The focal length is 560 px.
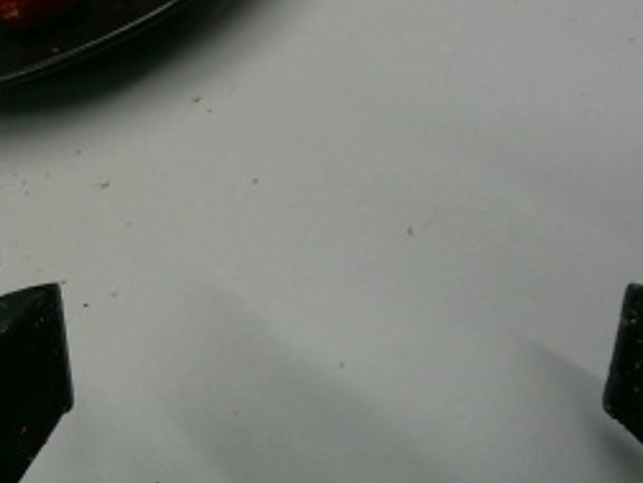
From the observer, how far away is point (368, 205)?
0.457 feet

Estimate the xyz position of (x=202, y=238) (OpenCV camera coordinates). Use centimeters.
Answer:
(-3.0, -0.1, 14.0)

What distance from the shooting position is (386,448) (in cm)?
10.5

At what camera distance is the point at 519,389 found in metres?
0.109

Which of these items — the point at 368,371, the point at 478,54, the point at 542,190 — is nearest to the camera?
the point at 368,371

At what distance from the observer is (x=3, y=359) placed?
6.8 centimetres

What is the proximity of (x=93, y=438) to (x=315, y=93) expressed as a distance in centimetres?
11.1

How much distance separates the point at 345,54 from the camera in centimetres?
17.4

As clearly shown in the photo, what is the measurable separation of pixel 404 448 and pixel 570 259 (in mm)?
55

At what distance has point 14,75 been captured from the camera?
15.2 cm

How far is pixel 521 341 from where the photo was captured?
114 millimetres

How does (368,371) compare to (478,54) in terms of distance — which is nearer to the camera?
(368,371)

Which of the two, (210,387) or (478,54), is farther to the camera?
(478,54)

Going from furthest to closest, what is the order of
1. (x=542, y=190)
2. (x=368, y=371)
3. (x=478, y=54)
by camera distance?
(x=478, y=54)
(x=542, y=190)
(x=368, y=371)

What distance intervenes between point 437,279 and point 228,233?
53mm

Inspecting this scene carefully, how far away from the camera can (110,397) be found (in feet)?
0.388

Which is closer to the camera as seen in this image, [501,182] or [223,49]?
[501,182]

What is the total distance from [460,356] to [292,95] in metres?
0.093

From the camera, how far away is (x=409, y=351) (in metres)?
0.116

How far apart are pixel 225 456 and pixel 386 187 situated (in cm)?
7.5

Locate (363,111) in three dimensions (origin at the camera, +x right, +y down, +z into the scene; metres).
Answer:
(0.012, -0.037, 0.159)

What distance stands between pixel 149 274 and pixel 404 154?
72mm

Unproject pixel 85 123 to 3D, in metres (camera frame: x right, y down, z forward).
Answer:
(-0.075, -0.037, 0.173)
